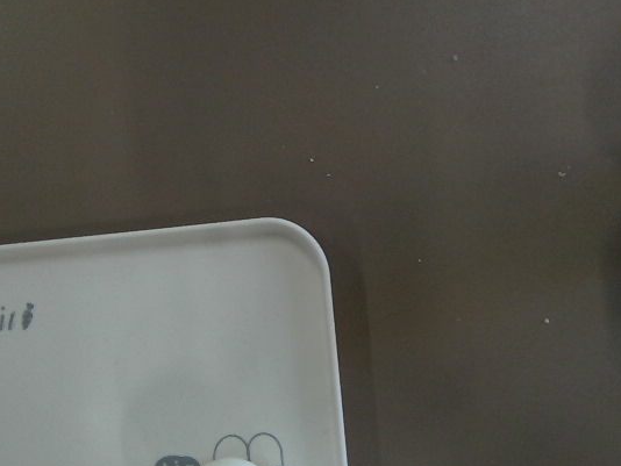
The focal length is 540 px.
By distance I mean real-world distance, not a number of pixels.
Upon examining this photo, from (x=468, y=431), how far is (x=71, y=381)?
23.7 centimetres

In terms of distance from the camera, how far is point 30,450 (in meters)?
0.35

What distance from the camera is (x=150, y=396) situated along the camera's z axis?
32.8 centimetres

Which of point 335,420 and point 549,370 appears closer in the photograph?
point 549,370

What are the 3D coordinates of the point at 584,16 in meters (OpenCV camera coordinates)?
(0.144, -0.114, 0.272)

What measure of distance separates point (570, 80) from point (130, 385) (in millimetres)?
304

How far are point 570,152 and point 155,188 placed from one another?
23.6cm

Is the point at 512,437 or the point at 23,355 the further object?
the point at 23,355

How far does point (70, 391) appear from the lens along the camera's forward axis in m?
0.34

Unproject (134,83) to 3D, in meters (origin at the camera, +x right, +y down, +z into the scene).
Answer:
(-0.107, -0.091, 0.329)

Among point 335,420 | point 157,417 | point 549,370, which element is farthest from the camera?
point 157,417

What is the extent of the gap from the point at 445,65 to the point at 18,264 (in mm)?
286

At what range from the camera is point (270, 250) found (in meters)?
0.31

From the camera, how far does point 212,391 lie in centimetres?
32.0

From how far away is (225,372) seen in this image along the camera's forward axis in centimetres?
31.8

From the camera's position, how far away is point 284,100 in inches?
12.14

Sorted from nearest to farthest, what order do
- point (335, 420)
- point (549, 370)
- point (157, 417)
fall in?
point (549, 370)
point (335, 420)
point (157, 417)

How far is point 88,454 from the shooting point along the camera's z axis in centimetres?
33.8

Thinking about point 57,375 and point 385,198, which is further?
point 57,375

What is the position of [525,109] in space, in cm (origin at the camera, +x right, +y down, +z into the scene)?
(11.4, -6.6, 28.0)

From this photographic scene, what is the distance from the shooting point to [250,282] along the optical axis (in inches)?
12.32

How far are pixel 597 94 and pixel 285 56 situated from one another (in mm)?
170

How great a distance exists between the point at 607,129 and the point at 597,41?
47mm
